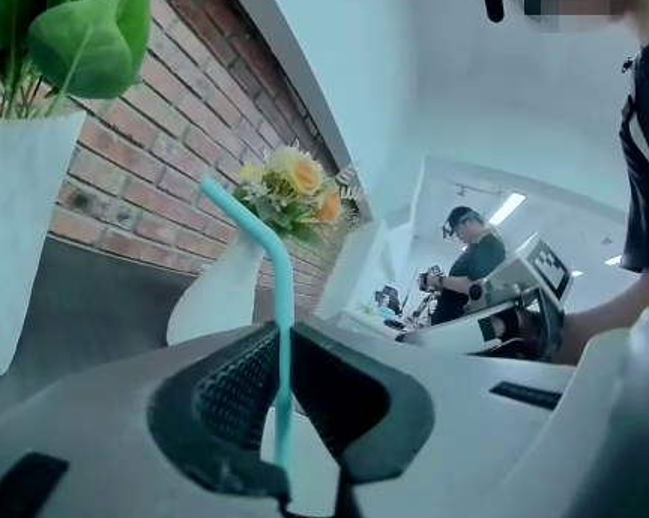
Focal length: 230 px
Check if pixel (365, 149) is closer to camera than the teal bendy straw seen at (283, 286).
No.
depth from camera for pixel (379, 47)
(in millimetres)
About 824 millimetres.
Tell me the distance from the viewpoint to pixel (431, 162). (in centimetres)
About 176.8 centimetres.
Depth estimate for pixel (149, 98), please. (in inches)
About 11.6 inches.
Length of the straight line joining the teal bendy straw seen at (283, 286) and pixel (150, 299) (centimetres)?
About 35.9 centimetres.
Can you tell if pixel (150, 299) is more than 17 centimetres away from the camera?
Yes.
